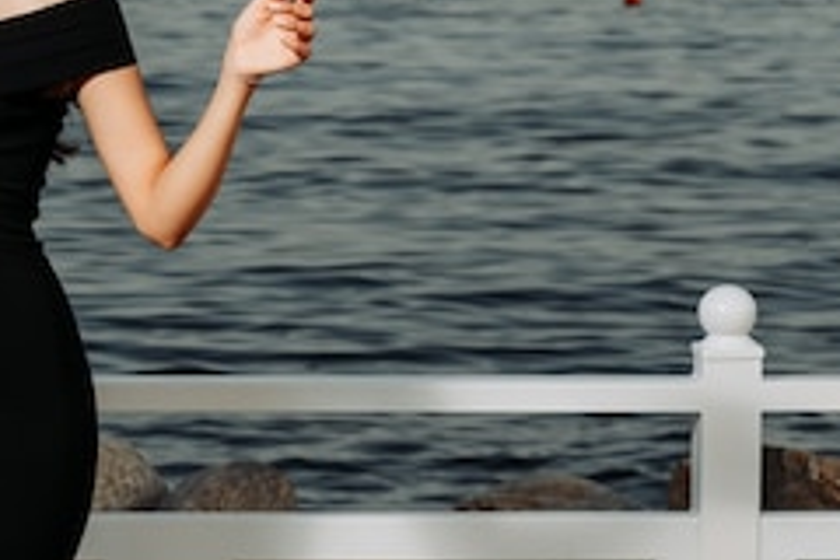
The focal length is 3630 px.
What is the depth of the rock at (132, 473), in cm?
1129.7
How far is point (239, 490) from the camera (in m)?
11.344
